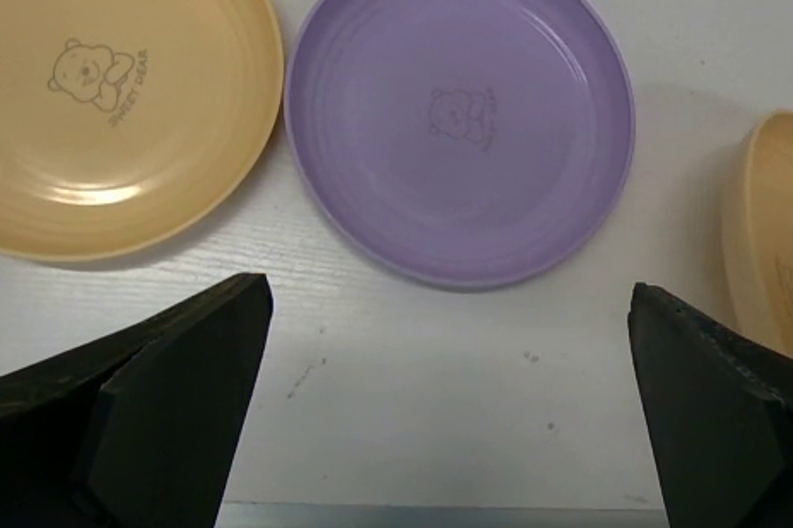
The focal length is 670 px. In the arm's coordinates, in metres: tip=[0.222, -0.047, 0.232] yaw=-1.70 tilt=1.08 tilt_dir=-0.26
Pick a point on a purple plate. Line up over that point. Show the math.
Purple plate: pixel (462, 110)
Where the gripper would land: (364, 324)
Error right in the image ~ 0.052 m
Error up in the image ~ 0.125 m
Image right, in the arm's axes = (cos(yaw), sin(yaw)) = (cos(-1.70), sin(-1.70)) = (-0.129, -0.992)
Image up, in the arm's axes = (-sin(yaw), cos(yaw)) = (0.992, -0.129)
Move = error right * image right + error up * image up = 0.052 * (-0.129, -0.992) + 0.125 * (0.992, -0.129) = (0.117, -0.068) m
Target = tip + move = (0.222, -0.047) + (0.117, -0.068) = (0.339, -0.115) m
Distance to move = sqrt(0.117**2 + (-0.068)**2) = 0.135 m
Lined up to begin with (within 0.02 m)? 0.135 >= 0.02, so no
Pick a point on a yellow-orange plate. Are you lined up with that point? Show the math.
Yellow-orange plate: pixel (105, 69)
Where the gripper would land: (364, 324)
Error right in the image ~ -0.142 m
Error up in the image ~ 0.132 m
Image right, in the arm's axes = (cos(yaw), sin(yaw)) = (cos(-1.70), sin(-1.70)) = (-0.129, -0.992)
Image up, in the arm's axes = (-sin(yaw), cos(yaw)) = (0.992, -0.129)
Move = error right * image right + error up * image up = -0.142 * (-0.129, -0.992) + 0.132 * (0.992, -0.129) = (0.149, 0.124) m
Target = tip + move = (0.222, -0.047) + (0.149, 0.124) = (0.371, 0.077) m
Distance to move = sqrt(0.149**2 + 0.124**2) = 0.194 m
Lined up (within 0.02 m)? 0.194 >= 0.02, so no
